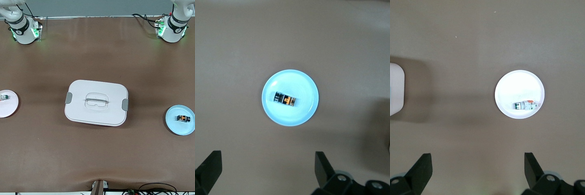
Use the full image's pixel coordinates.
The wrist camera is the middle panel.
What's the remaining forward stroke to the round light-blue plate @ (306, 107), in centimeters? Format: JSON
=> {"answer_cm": 37.0}
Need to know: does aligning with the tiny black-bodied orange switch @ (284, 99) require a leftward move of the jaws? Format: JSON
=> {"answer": false}
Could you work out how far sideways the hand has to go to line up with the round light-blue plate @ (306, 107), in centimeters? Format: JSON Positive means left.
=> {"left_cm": -10.4}
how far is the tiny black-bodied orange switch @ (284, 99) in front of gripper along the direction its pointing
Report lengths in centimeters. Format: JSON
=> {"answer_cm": 34.0}
